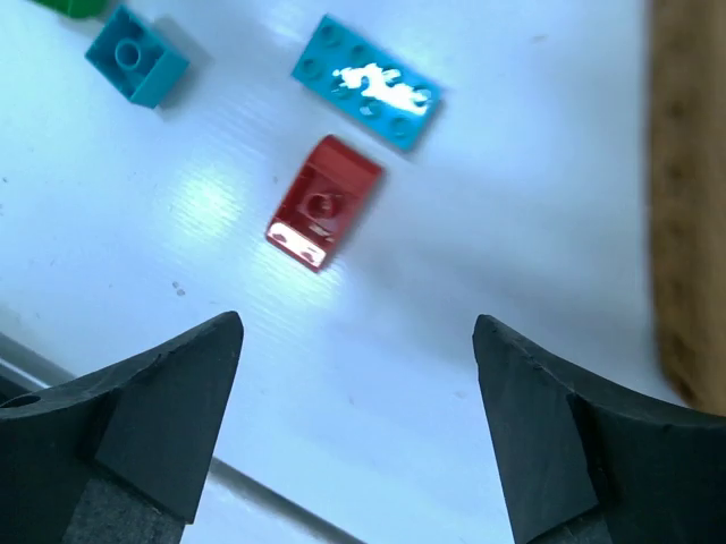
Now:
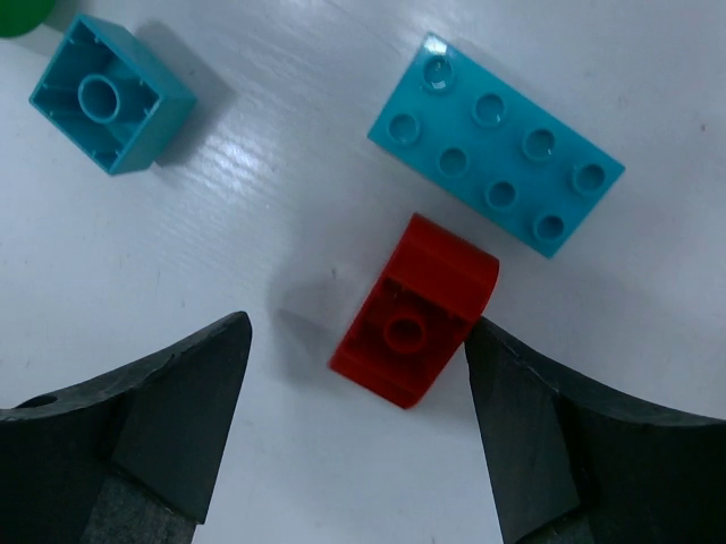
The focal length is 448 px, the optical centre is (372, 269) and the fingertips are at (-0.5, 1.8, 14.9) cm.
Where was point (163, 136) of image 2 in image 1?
[165, 84]
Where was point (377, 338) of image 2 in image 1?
[299, 209]
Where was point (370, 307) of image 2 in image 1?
[295, 186]
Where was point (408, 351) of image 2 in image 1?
[320, 218]
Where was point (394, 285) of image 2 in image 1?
[310, 170]
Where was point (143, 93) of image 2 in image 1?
[155, 53]
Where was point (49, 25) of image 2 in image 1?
[99, 18]
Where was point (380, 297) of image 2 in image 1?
[301, 179]
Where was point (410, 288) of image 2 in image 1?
[320, 172]
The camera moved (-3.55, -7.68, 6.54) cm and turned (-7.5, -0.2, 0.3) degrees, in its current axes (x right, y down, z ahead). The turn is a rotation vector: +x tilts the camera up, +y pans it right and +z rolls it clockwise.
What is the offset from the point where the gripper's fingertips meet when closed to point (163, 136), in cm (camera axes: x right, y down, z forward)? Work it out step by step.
In image 1: (165, 84)
Lens distortion: small
Without the rotation = (165, 84) rotated by (7.5, 0.2, -0.3) degrees = (152, 13)
Shift in y = 13 - 136 = -123 px
Pixels from centre = 13 - 269 = -256 px
Depth = (focal length * move down - pixels from centre * move ahead) / shift = (448 * (-7.68) - (-256) * 6.54) / (-123) = (-3440.64 - (-1674.24)) / (-123) = -1766.4 / (-123) = 14.4 cm
Right of the camera = (x - centre x) * depth / focal length = (163 - 372) * 14.4 / 448 = -6.7 cm
Down from the camera = (y - centre y) * depth / focal length = (136 - 269) * 14.4 / 448 = -4.3 cm
Offset = (right, down, depth) - fingertips = (-6.7, -4.3, 14.4) - (-0.5, 1.8, 14.9) = (-6.2, -6.1, -0.5) cm
Between the fingers? no
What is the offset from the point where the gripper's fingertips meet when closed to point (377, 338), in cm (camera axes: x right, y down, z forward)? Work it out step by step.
In image 1: (299, 209)
Lens distortion: small
Without the rotation = (299, 209) rotated by (7.5, 0.2, -0.3) degrees = (298, 148)
Shift in y = 148 - 338 = -190 px
Pixels from centre = 148 - 269 = -121 px
Depth = (focal length * move down - pixels from centre * move ahead) / shift = (448 * (-7.68) - (-121) * 6.54) / (-190) = (-3440.64 - (-791.34)) / (-190) = -2649.3 / (-190) = 13.9 cm
Right of the camera = (x - centre x) * depth / focal length = (377 - 372) * 13.9 / 448 = 0.2 cm
Down from the camera = (y - centre y) * depth / focal length = (338 - 269) * 13.9 / 448 = 2.1 cm
Offset = (right, down, depth) - fingertips = (0.2, 2.1, 13.9) - (-0.5, 1.8, 14.9) = (0.7, 0.3, -1.0) cm
Between the fingers? yes
